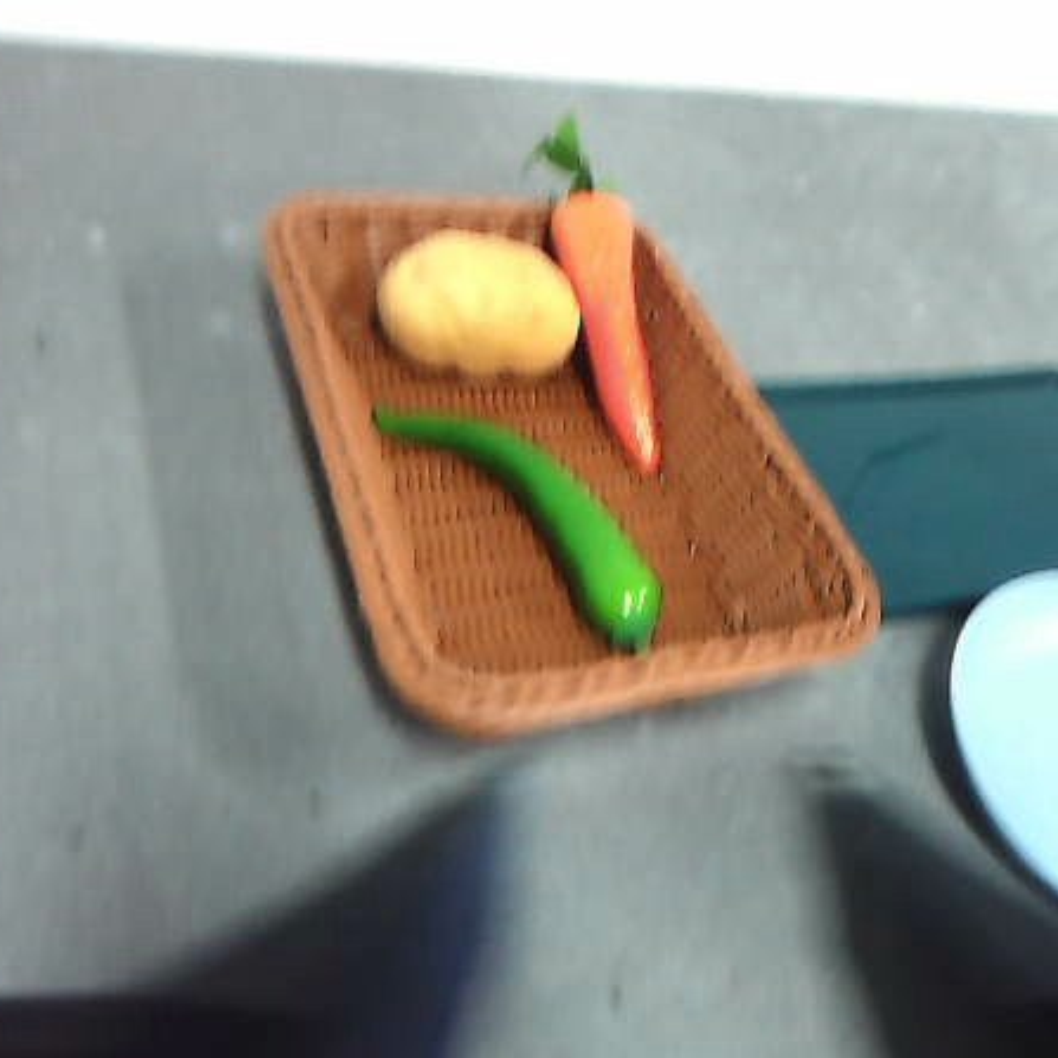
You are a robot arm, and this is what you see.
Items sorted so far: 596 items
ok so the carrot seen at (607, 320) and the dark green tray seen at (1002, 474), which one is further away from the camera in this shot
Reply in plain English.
Looks like the dark green tray.
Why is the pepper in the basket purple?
It isn't purple; it's green.
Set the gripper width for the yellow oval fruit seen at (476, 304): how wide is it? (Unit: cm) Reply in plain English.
I'd estimate 6.5 cm.
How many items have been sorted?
596 items
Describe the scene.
A brown woven basket on a grey surface holds a potato, a carrot and a green pepper. A dark teal flat object and part of a pale blue round item are visible on the right. Dark gripper fingers show at the bottom.
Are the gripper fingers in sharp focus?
No, they are blurry.
